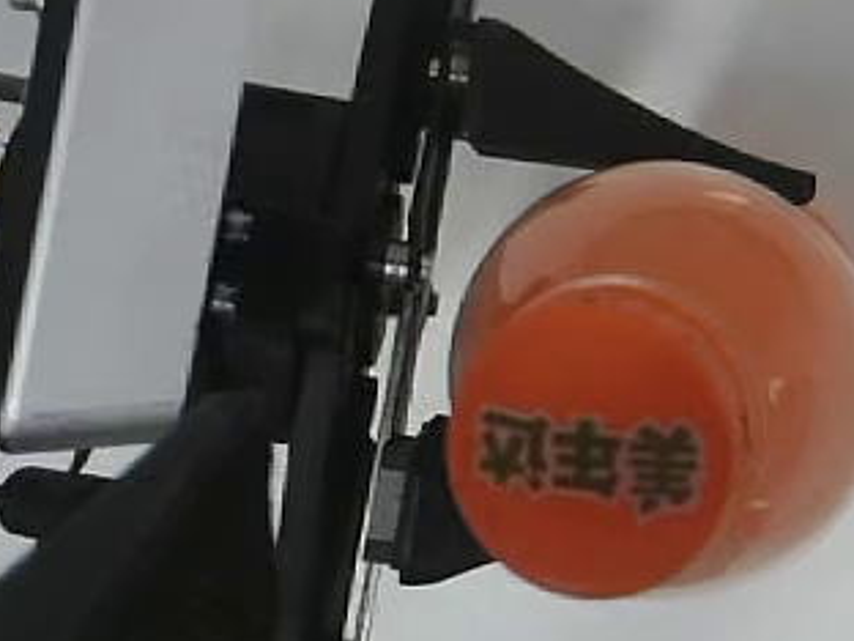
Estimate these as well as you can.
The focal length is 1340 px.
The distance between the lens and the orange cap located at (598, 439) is 13 cm.
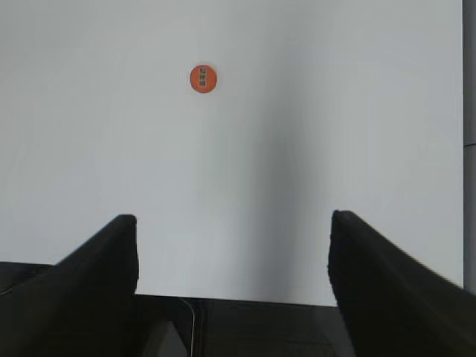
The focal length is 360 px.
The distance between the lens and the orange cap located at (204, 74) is 41 cm.
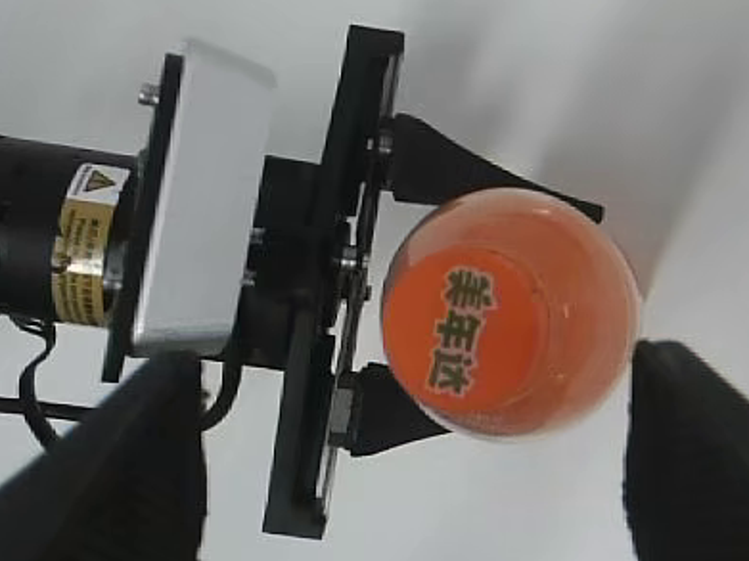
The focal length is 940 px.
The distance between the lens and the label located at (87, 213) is 28 cm.
